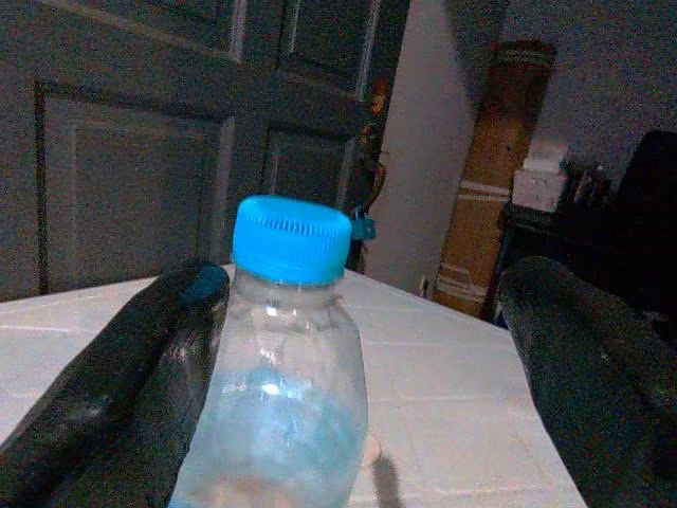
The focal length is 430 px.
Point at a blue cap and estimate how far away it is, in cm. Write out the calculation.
Pixel: (288, 240)
Opposite edges: (235, 230), (347, 253)
Size in pixels = √((347 - 235)² + (253 - 230)²) = 114 px
True size ≈ 2.8 cm
Depth = focal length × true size / size in pixels = 430 × 2.8 / 114 = 10.6 cm
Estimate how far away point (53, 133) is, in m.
0.42
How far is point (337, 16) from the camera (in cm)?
73.3
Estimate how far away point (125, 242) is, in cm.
51.7
